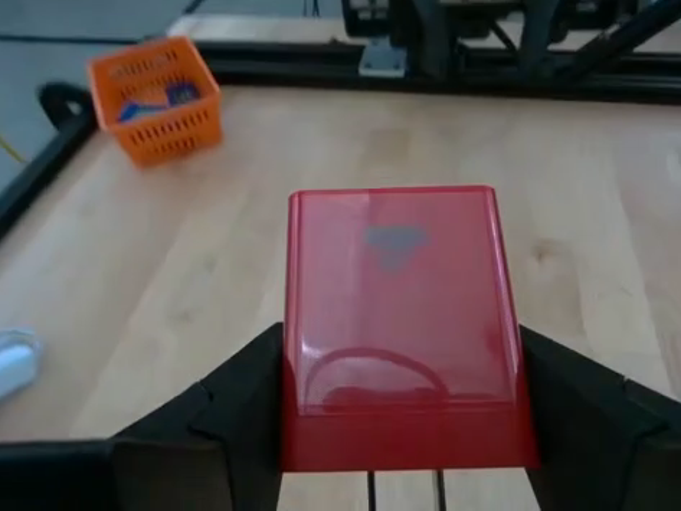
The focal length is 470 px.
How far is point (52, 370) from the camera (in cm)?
32.3
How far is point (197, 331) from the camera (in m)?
0.34
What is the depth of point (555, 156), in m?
0.44
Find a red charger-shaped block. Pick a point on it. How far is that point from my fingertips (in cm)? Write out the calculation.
Where the fingertips would meet: pixel (392, 339), depth ~ 11.0 cm
Red charger-shaped block: pixel (405, 387), depth ~ 8.2 cm
Forward = object depth - fingertip depth = 8.2 - 11.0 = -2.8 cm
Right of the fingertips ~ 0.0 cm
Down from the fingertips ~ 0.4 cm
Distance = sqrt(forward**2 + right**2 + down**2) = sqrt((-2.8)**2 + 0.0**2 + 0.4**2) = 2.8 cm
